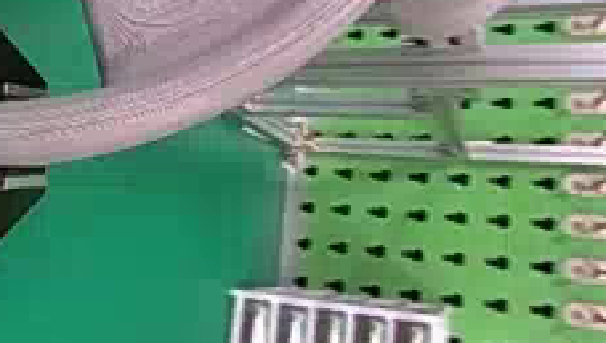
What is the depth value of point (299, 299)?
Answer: 616 mm
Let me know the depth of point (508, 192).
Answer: 712 mm
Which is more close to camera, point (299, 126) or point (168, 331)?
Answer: point (168, 331)
